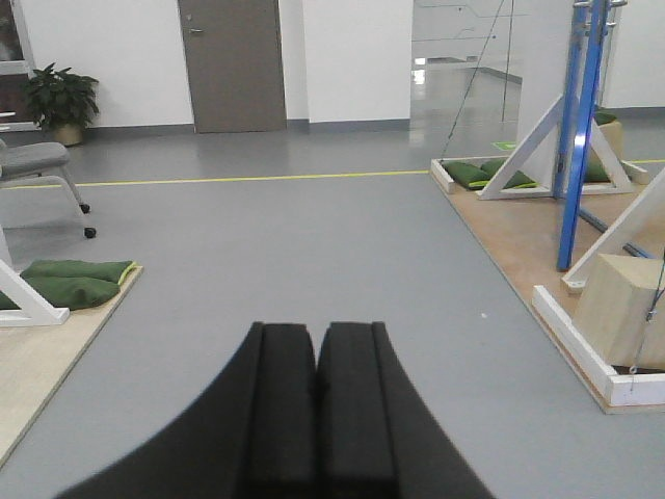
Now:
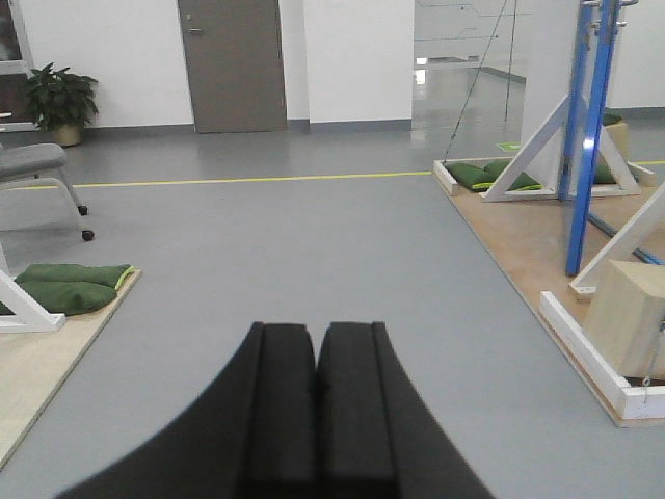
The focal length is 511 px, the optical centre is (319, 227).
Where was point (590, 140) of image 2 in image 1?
[581, 138]
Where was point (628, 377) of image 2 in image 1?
[615, 366]
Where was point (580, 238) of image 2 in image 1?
[571, 233]
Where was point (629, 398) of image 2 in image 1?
[616, 386]
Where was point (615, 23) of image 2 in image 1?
[605, 24]
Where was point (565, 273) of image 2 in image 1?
[557, 268]
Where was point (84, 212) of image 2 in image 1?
[86, 210]
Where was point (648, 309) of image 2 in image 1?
[635, 300]
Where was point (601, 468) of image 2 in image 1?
[588, 453]
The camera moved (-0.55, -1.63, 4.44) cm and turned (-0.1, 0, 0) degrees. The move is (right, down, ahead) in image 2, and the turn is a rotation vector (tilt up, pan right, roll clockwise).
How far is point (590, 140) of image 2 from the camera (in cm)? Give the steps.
Match in image 1: (581, 138)
Lens distortion: small
Without the rotation = (581, 138) rotated by (0.1, 0, 0) degrees = (581, 137)
Disparity in x = 581 - 590 = -9 px, too small to triangulate
Depth ≈ 178.9 cm
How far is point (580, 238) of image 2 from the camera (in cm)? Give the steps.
Match in image 1: (571, 233)
Lens distortion: small
Without the rotation = (571, 233) rotated by (0.1, 0, 0) degrees = (571, 232)
Disparity in x = 571 - 580 = -9 px, too small to triangulate
Depth ≈ 192.9 cm
